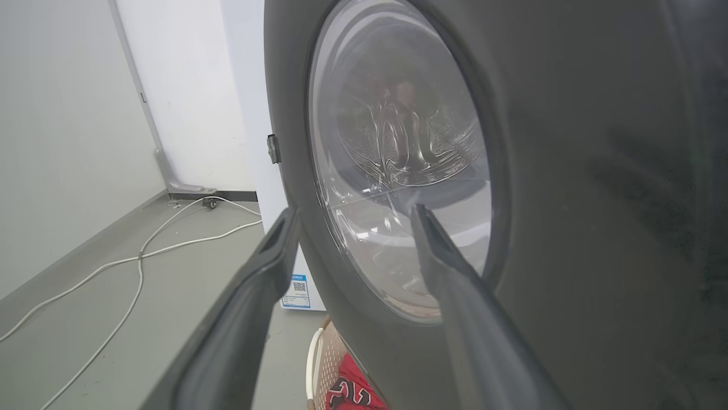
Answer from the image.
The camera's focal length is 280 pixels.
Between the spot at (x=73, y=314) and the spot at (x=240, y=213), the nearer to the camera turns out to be the spot at (x=73, y=314).
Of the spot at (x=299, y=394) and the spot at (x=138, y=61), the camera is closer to the spot at (x=299, y=394).
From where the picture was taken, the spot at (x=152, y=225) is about 111.8 centimeters away.
